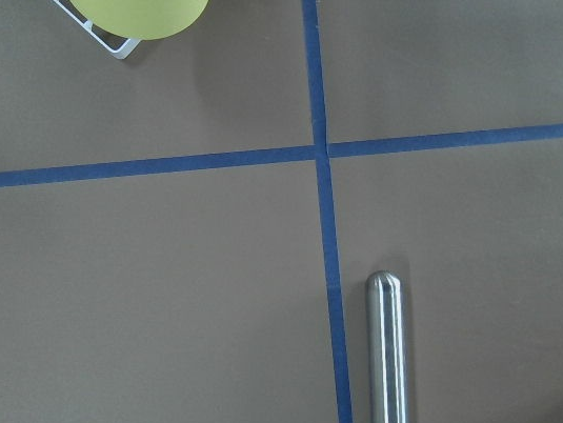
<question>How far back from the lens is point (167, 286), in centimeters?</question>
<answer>32.2</answer>
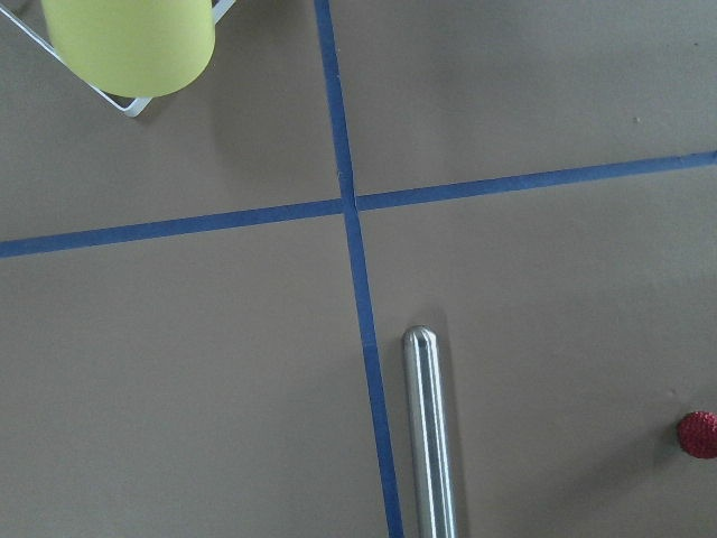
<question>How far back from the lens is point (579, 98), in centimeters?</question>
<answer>35.3</answer>
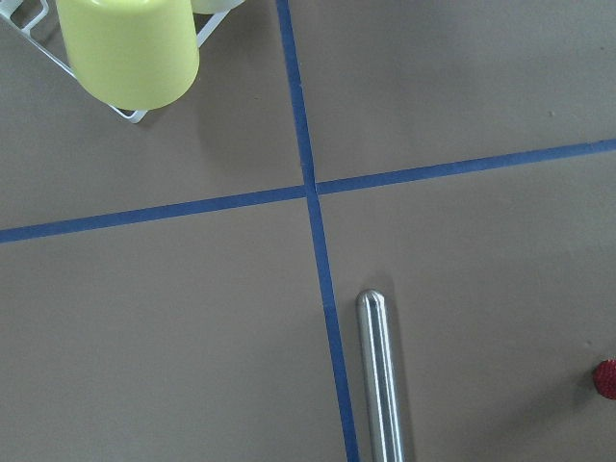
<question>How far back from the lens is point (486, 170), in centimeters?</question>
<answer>36.1</answer>
